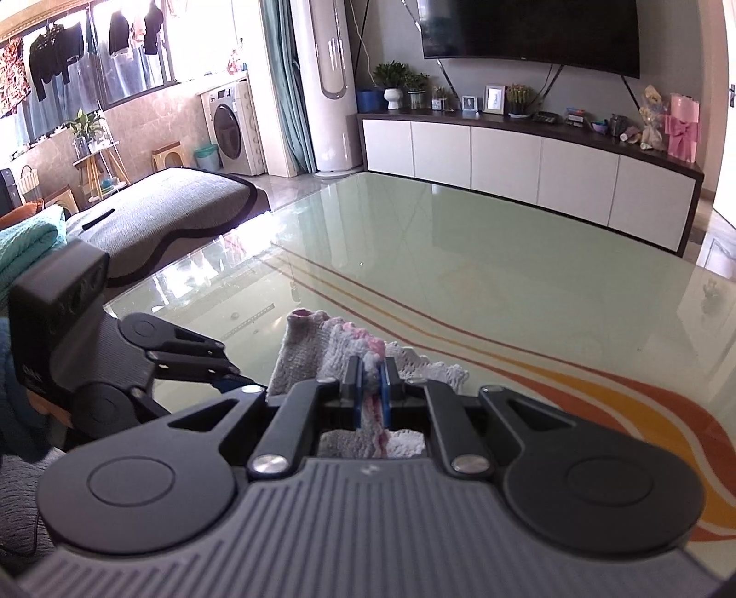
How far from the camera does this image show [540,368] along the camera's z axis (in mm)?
266

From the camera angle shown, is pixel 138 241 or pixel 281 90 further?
pixel 281 90

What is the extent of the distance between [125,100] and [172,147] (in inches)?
30.14

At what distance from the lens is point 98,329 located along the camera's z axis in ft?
0.59

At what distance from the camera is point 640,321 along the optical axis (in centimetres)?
28.4

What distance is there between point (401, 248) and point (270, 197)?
6.396 feet

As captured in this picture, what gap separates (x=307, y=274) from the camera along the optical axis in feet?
1.42

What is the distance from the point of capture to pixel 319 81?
6.391 feet

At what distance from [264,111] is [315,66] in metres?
0.60

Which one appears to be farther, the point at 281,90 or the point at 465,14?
the point at 281,90

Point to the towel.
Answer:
(313,345)

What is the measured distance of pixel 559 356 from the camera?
27.2cm

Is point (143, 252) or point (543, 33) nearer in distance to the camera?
point (143, 252)

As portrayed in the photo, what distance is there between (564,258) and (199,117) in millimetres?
3717

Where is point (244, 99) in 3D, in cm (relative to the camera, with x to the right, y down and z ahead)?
(-101.3, -151.7, 228.4)

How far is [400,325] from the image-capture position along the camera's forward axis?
33.4 cm

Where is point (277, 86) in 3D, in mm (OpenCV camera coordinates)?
(-666, -1444, 2048)

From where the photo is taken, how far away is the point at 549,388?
0.815ft
